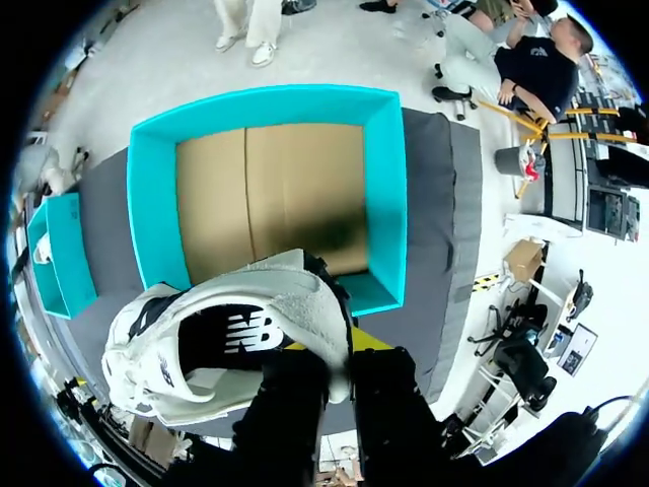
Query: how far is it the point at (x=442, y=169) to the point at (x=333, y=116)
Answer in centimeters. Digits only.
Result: 25.9
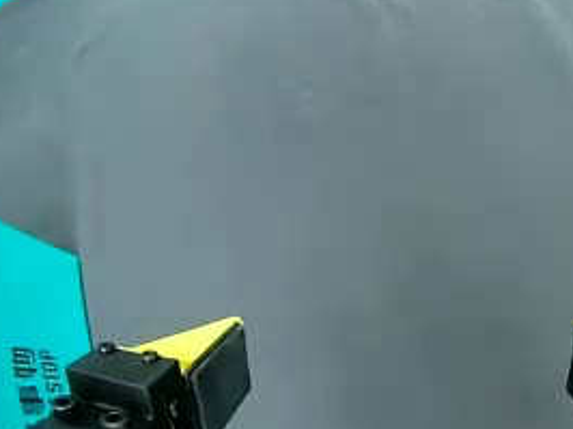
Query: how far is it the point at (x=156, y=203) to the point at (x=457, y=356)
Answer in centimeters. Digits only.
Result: 24.5
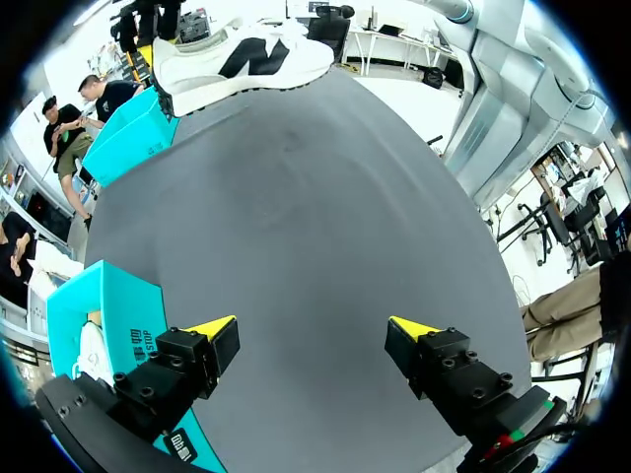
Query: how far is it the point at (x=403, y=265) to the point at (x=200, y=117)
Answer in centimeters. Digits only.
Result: 68.2
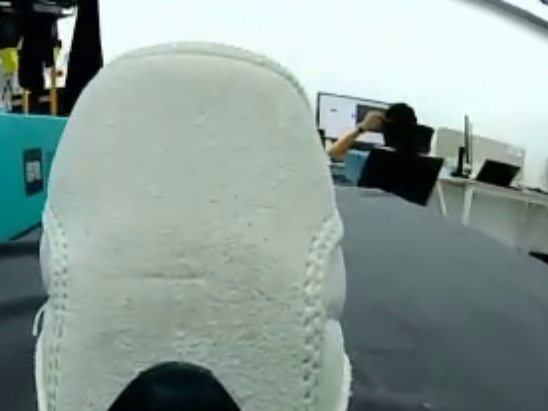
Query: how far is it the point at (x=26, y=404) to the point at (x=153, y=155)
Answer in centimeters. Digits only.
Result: 13.8
